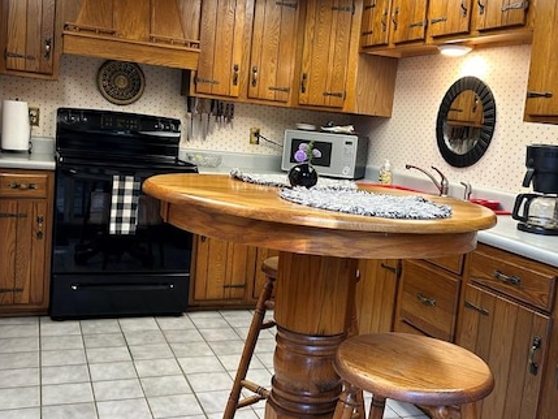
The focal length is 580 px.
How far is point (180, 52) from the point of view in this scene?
3.75 metres

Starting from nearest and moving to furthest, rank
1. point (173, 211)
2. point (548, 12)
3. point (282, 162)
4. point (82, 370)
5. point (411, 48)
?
point (173, 211) < point (548, 12) < point (82, 370) < point (411, 48) < point (282, 162)

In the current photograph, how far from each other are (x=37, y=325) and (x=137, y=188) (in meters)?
0.97

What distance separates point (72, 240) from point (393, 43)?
226 cm

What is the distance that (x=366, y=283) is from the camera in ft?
10.6

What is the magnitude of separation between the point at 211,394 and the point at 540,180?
1.77 meters

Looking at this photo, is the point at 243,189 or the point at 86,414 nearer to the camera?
the point at 243,189

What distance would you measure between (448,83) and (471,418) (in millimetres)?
2591

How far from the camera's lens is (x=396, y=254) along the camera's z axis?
1251mm

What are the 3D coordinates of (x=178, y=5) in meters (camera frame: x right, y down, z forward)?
(-0.65, -1.33, 3.85)

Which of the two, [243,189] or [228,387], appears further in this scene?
[228,387]

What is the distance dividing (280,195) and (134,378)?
1.78 metres

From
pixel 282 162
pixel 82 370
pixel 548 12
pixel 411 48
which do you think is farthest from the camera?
pixel 282 162

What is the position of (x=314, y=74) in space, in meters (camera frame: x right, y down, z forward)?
(0.25, -0.95, 4.10)

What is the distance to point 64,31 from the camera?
3538 mm

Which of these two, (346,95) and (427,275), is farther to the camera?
(346,95)

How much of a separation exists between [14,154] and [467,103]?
277 centimetres

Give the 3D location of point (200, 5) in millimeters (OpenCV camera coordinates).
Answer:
(-516, -1357, 3909)

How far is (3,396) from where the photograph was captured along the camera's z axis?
263cm

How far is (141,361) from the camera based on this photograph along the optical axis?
3110 mm

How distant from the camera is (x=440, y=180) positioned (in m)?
3.57

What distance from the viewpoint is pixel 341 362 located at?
4.55 feet

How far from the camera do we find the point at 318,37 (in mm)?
4052
